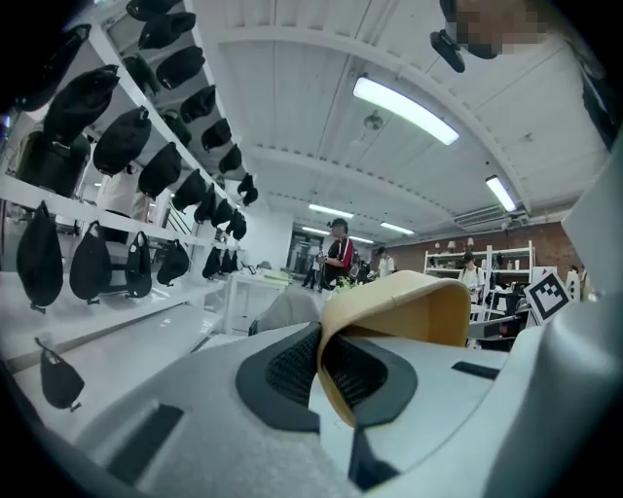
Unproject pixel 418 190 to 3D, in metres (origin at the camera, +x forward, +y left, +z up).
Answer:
(2.637, -2.160, 1.269)

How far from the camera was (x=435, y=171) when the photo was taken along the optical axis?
196.0 cm

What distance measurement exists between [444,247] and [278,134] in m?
5.00

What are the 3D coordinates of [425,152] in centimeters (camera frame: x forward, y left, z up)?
(165.3, -163.3, 145.7)

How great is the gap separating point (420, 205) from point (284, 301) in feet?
11.39

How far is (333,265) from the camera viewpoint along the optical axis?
1733 millimetres

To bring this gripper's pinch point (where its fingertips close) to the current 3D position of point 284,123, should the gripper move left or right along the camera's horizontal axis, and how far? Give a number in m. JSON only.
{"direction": "left", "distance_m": 0.458}

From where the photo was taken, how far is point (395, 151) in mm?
1852

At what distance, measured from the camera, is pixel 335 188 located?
10.906ft

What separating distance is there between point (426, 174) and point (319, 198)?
270.2cm

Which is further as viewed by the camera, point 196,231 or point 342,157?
point 342,157

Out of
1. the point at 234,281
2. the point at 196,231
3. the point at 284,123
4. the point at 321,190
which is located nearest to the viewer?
the point at 234,281

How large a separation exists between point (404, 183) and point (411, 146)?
1007mm

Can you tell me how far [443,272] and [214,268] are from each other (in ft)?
16.84

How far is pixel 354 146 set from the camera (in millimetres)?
1673

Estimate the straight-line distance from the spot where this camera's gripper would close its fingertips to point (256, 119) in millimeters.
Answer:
2653

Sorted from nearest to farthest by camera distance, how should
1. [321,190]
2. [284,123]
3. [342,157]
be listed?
[284,123]
[342,157]
[321,190]

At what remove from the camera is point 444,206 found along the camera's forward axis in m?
2.87

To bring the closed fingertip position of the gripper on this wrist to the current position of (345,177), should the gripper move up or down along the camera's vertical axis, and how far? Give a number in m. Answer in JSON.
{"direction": "up", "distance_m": 1.423}

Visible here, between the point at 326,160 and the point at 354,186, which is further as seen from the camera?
the point at 354,186

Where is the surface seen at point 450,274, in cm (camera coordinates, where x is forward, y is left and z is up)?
(325.7, -374.8, -69.7)

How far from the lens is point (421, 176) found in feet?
7.28

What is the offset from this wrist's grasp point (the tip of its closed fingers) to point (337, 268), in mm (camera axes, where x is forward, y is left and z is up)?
(1692, -256, -183)

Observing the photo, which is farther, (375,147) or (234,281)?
(375,147)

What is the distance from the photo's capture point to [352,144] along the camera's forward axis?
164.6 centimetres

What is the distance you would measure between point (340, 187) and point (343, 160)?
0.92 m

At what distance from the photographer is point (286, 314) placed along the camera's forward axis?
934 mm
